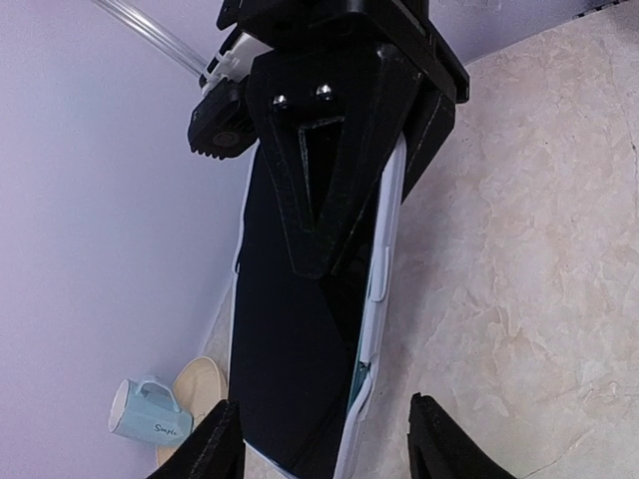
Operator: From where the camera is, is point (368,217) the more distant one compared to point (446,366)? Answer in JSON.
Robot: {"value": false}
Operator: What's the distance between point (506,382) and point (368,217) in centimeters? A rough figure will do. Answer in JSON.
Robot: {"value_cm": 17}
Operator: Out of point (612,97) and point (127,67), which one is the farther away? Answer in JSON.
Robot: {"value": "point (127,67)"}
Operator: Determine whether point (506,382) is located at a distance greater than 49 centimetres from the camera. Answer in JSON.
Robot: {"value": false}
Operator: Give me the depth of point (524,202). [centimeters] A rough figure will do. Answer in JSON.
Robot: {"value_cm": 26}
